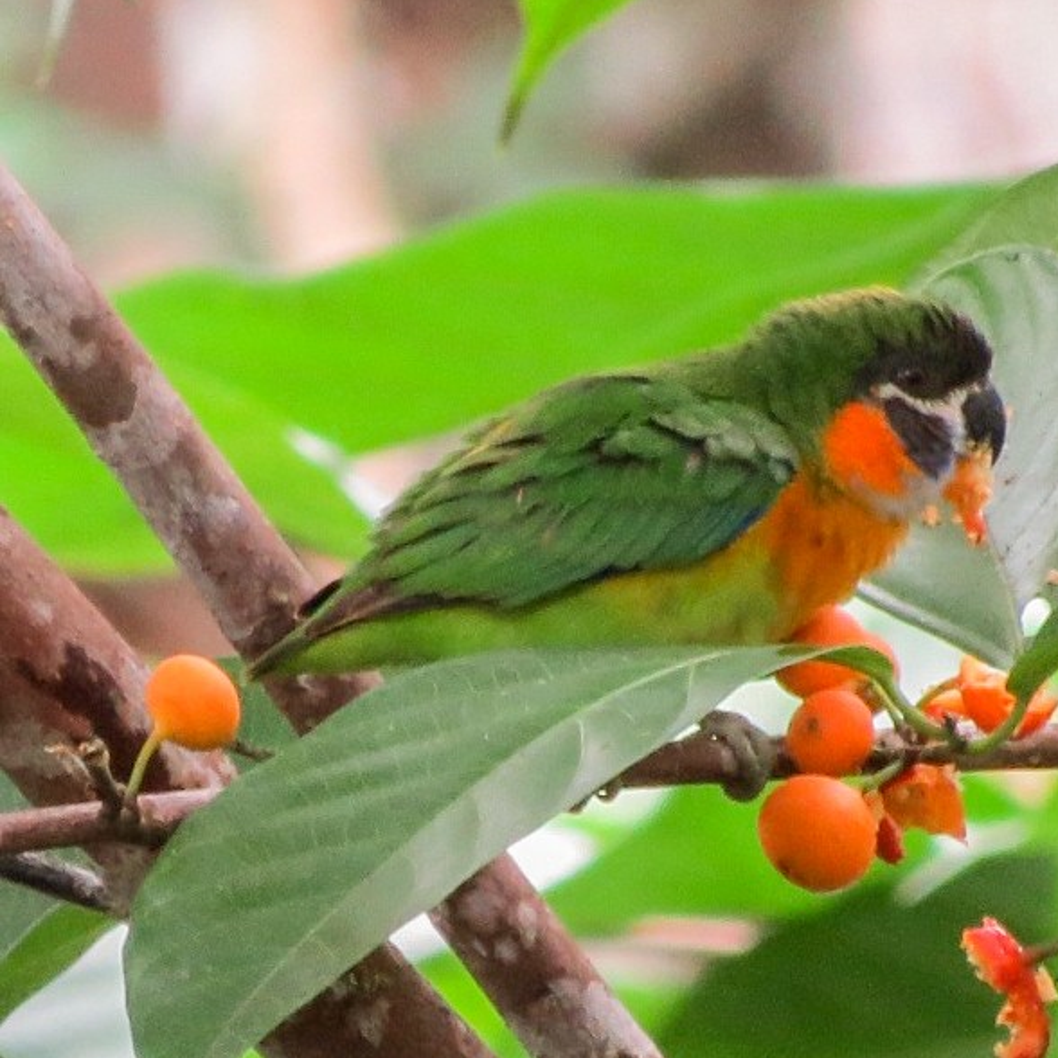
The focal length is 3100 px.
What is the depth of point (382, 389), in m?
0.70
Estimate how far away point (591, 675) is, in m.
0.43
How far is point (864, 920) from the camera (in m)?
0.58
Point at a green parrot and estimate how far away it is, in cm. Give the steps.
Pixel: (677, 493)
Opposite edges: (251, 666), (990, 385)
Size in the image = √((990 - 251)² + (666 - 385)²) = 791 px
Physical size ≈ 15.0 cm
Distance from the camera = focal length × physical size / size in the image = 3100 × 15.0 / 791 = 58.8 cm
